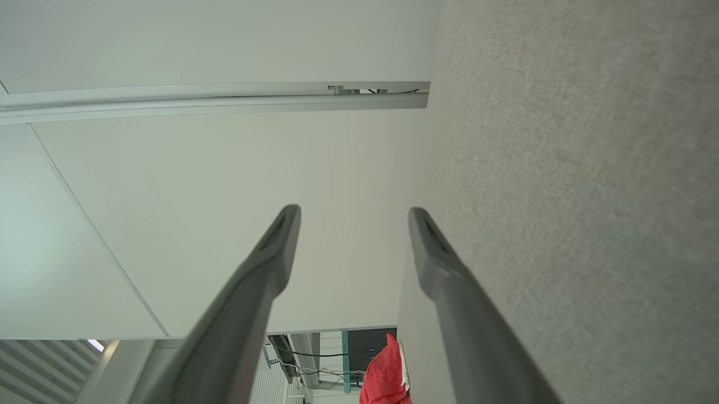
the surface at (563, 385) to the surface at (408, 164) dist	0.656 m.
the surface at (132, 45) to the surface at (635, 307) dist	0.833 m.
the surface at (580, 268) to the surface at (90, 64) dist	0.890 m.
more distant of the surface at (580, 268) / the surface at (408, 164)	The surface at (408, 164).
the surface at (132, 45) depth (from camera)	0.562 m.
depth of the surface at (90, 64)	0.575 m.
